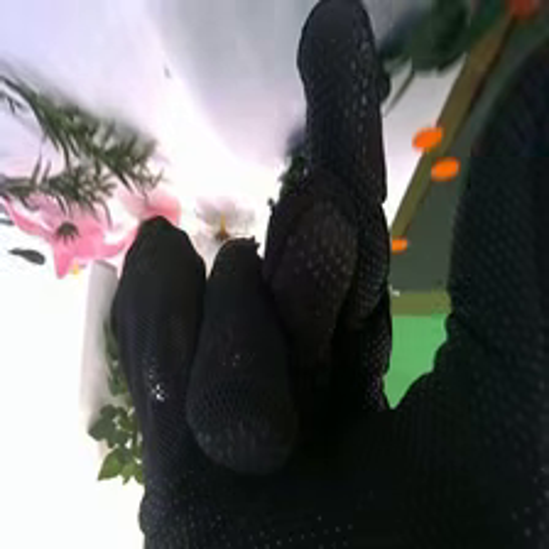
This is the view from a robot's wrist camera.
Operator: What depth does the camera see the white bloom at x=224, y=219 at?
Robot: 21.1 centimeters.
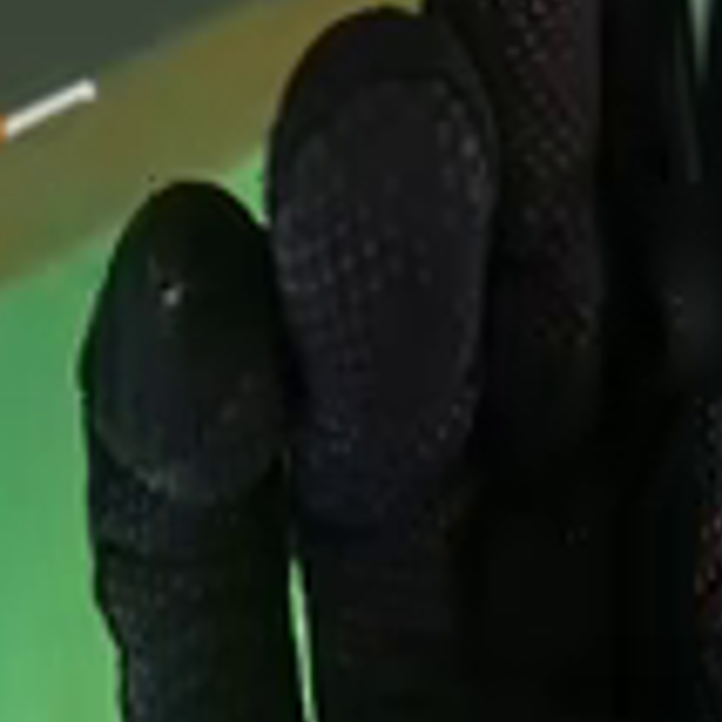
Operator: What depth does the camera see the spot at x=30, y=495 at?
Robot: 111.7 centimeters.
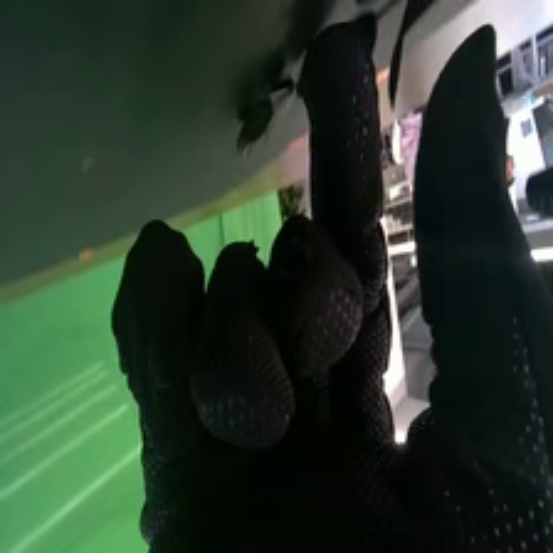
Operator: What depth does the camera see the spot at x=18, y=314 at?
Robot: 86.7 centimeters.
